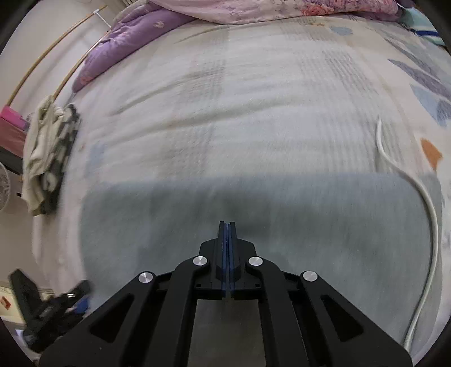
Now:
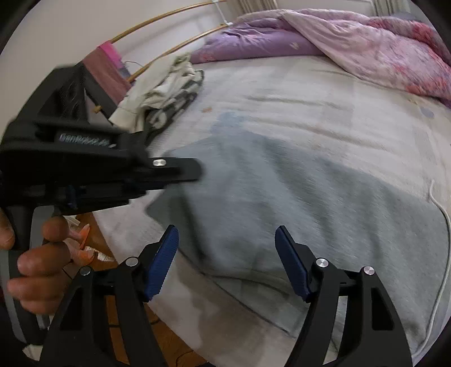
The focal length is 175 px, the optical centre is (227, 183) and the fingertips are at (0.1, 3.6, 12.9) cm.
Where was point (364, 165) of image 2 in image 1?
[243, 149]
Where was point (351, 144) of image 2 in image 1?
[220, 122]
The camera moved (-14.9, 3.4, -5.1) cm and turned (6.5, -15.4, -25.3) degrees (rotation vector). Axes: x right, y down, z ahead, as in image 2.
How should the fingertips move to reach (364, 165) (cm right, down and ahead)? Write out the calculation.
In image 1: (243, 149)
Lens distortion: too large to triangulate
Depth by eye ≈ 21.2 cm
Right of the camera ≈ 21.7 cm
Down from the camera ≈ -2.9 cm
From the fingertips = (right, down, depth) - fingertips = (21.7, -2.9, 21.2) - (0.1, 3.6, 12.9) = (21.6, -6.5, 8.3) cm
If I closed now, would that point be between the fingertips? no
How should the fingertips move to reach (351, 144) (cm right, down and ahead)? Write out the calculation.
In image 1: (220, 122)
Lens distortion: too large to triangulate
Depth by eye ≈ 24.2 cm
Right of the camera ≈ 21.6 cm
Down from the camera ≈ -6.8 cm
From the fingertips = (right, down, depth) - fingertips = (21.6, -6.8, 24.2) - (0.1, 3.6, 12.9) = (21.5, -10.4, 11.3) cm
If I closed now, would that point be between the fingertips? no
